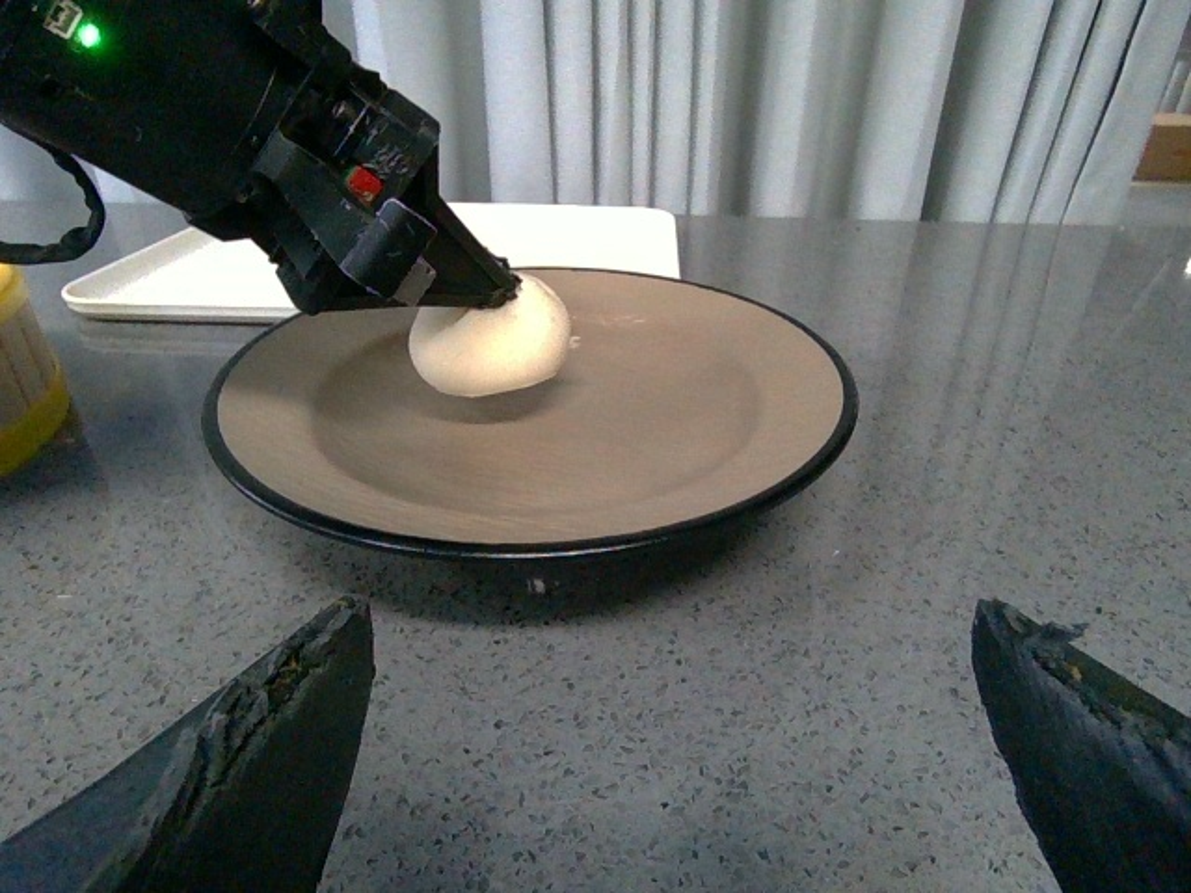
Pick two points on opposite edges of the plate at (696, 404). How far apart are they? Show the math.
Real span ≈ 20.8 cm
Edge pixels: (203, 413), (855, 413)
Span in pixels = 855 - 203 = 652 px
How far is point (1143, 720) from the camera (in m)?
0.074
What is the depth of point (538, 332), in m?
0.284
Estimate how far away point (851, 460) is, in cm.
30.9
